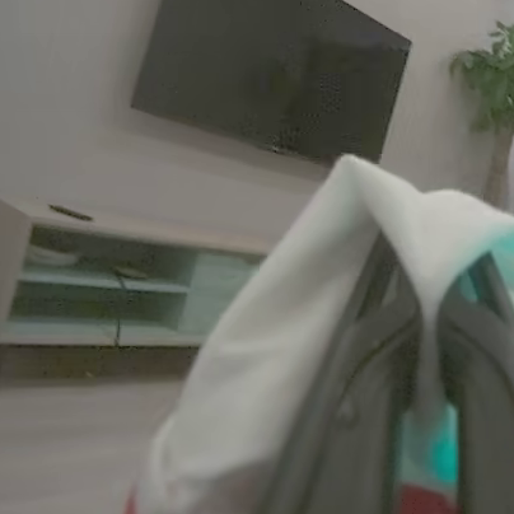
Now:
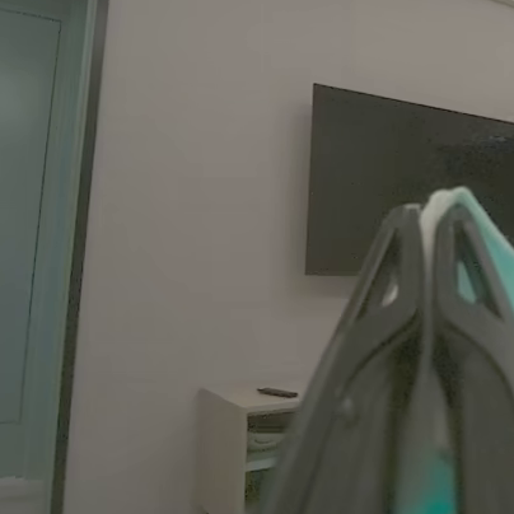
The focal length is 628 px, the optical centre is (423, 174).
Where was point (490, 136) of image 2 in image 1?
[356, 30]
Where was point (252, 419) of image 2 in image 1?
[37, 231]
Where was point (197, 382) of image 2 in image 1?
out of view
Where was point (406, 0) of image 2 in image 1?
out of view
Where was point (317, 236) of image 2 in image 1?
[152, 71]
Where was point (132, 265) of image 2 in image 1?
out of view
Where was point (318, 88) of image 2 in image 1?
out of view
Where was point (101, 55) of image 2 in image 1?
out of view
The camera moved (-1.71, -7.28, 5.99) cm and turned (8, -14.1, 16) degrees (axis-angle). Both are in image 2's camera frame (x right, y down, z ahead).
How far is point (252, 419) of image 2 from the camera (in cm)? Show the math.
Match in image 1: (37, 231)
Lens distortion: small
With the camera's turn undone = (37, 231) rotated by (-8, 14.1, -16) degrees = (254, 387)
Parallax in y = 387 - 419 = -32 px
Pixels from centre = 387 - 174 = 213 px
Depth = (focal length * move down - pixels from centre * move ahead) / parallax = (628 * (-7.28) - 213 * 5.99) / (-32) = (-4571.84 - 1275.87) / (-32) = -5847.71 / (-32) = 182.7 cm
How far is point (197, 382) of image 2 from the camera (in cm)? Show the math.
Match in image 1: out of view, so can't triangulate
Depth: about 207.4 cm
